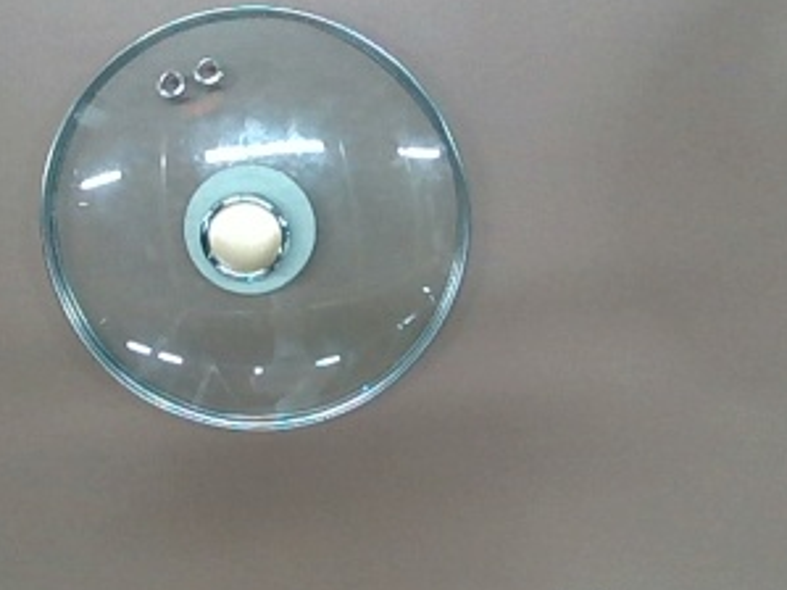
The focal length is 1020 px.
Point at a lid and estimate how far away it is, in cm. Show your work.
Position in the image: (253, 196)
Edge pixels: (46, 218), (467, 218)
Span in pixels = 467 − 46 = 421 px
True span ≈ 23.7 cm
Distance = focal length × true span ÷ span in pixels = 1020 × 23.7 ÷ 421 = 57.4 cm
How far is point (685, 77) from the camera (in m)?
0.564
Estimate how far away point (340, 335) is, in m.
0.585
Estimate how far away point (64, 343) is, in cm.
58.7
